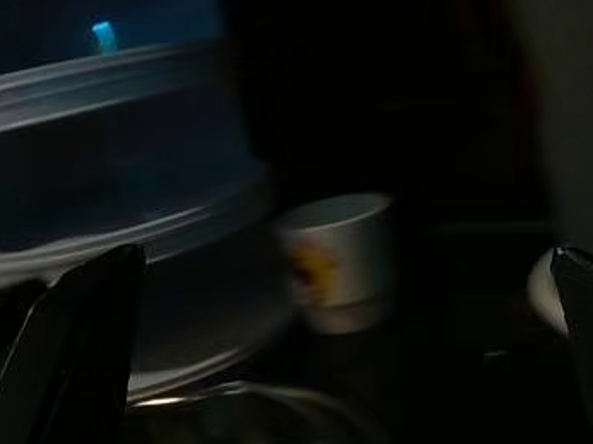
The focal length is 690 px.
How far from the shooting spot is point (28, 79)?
423mm

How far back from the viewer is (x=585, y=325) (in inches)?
3.98

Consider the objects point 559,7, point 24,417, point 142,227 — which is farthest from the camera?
point 142,227

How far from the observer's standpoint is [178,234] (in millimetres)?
443

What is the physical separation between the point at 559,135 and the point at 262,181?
227 mm

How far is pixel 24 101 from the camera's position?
0.426 metres

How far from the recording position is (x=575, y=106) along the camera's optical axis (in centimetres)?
31.5

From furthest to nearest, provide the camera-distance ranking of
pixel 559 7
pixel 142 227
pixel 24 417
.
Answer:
1. pixel 142 227
2. pixel 559 7
3. pixel 24 417

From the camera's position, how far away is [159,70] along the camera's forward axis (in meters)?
0.436

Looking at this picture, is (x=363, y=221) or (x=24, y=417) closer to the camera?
(x=24, y=417)

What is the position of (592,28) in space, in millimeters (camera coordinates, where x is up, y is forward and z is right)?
(84, 296, 129)

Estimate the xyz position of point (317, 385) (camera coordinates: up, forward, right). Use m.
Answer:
(-0.099, 0.433, 0.013)

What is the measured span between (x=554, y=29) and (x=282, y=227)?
9.88 inches

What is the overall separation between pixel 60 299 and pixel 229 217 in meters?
0.377

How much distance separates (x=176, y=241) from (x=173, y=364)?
9.0cm

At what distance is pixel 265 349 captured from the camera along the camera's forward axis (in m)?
0.484

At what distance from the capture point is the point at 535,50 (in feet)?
1.062

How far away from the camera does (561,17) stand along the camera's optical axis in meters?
0.304

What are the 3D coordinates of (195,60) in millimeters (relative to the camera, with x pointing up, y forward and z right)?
(107, 449, -66)

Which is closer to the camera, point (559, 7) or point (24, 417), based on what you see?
point (24, 417)

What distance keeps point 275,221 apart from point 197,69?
0.425ft

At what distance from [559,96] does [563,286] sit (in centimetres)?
23.7
